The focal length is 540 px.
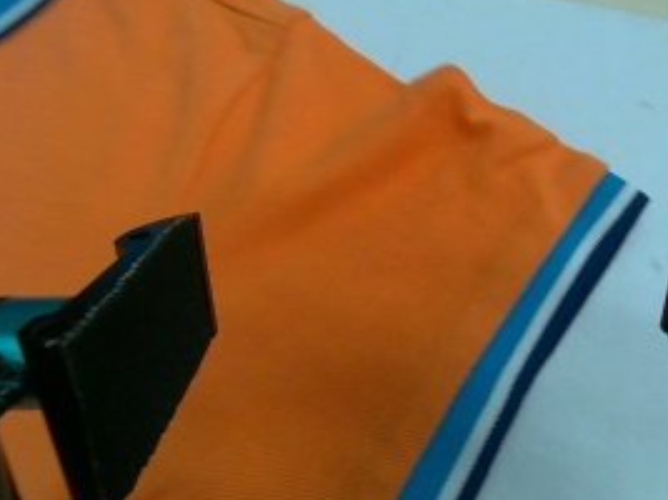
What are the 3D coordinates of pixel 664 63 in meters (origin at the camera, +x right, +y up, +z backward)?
(0.125, 0.071, -0.195)

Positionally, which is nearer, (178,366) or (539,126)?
(178,366)

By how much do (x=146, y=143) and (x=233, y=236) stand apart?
0.052 metres

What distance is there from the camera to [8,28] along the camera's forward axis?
0.742 feet

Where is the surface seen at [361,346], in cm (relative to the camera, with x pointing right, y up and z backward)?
(0.8, -2.7, -15.1)

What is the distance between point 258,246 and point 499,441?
0.290 feet

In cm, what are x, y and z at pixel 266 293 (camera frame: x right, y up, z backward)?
(-1.9, -1.3, -16.1)

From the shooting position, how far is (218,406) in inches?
5.74

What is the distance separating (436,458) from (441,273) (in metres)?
0.052

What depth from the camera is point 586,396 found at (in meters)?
0.140

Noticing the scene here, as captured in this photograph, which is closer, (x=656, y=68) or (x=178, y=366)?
(x=178, y=366)

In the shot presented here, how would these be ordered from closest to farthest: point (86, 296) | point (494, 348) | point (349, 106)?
point (86, 296) → point (494, 348) → point (349, 106)

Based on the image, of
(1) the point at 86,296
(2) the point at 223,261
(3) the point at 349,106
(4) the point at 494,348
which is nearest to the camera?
(1) the point at 86,296

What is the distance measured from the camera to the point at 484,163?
168mm

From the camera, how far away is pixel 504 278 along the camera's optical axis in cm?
15.3

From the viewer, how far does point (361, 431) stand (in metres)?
0.140

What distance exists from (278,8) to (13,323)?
17.7 centimetres

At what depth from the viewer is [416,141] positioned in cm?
17.3

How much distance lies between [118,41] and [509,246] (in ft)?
0.545

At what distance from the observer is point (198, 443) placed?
14.1 cm

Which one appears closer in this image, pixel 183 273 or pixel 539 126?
pixel 183 273

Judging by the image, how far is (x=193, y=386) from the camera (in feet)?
0.489

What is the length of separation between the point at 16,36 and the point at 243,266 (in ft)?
0.467
